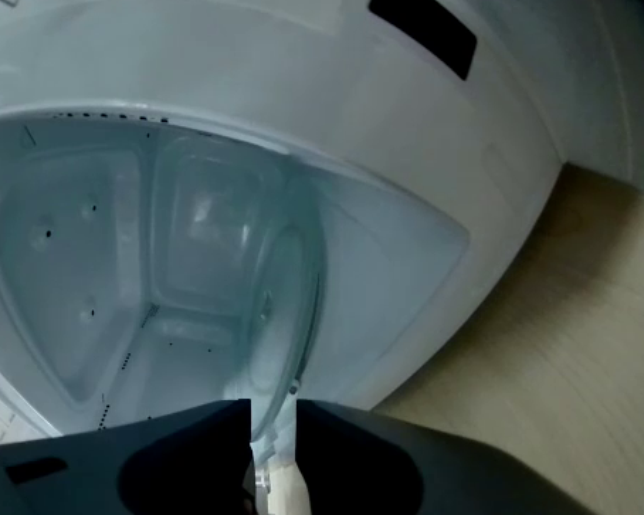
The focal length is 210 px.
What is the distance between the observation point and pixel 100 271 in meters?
0.16

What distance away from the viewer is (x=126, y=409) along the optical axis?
0.14 meters

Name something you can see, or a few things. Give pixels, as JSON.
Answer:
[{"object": "turntable plate", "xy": [290, 334]}]

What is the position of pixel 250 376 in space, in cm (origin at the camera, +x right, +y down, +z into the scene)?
(-8.5, 14.8, 23.0)

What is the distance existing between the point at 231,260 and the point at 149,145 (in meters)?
0.18

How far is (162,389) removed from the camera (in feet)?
0.62

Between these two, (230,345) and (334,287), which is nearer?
(334,287)

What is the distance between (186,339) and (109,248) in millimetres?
183

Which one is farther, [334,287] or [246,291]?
[246,291]

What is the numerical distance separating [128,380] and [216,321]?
17.0 cm

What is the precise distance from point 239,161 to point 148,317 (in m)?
0.28

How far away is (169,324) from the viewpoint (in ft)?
0.91

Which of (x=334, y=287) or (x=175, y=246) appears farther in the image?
(x=175, y=246)

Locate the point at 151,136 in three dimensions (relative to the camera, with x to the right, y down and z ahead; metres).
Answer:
(-0.180, -0.146, 0.182)

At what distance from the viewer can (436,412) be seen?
0.09 metres

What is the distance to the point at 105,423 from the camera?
0.11 meters

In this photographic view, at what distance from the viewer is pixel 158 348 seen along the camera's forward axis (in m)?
0.24

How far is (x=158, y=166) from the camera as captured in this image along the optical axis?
0.21 metres
